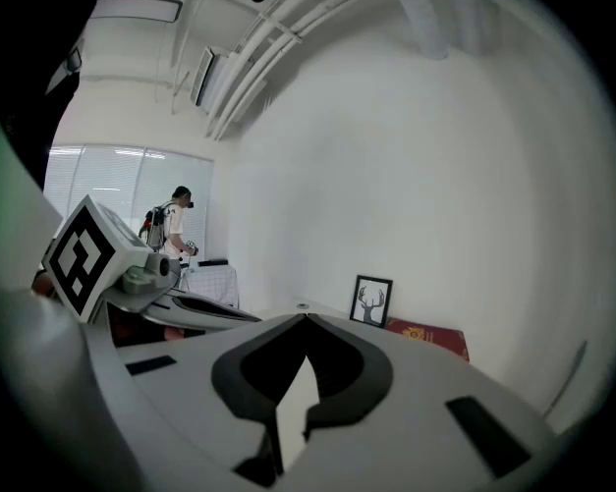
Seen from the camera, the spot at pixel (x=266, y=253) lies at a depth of 46.3 in.
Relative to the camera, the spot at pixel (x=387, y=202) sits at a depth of 20.9 in.
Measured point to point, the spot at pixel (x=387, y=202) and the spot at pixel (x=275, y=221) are 31.1 in apart.
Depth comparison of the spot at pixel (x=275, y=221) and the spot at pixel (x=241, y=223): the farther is the spot at pixel (x=241, y=223).
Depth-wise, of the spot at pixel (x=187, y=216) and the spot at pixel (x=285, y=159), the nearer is the spot at pixel (x=285, y=159).
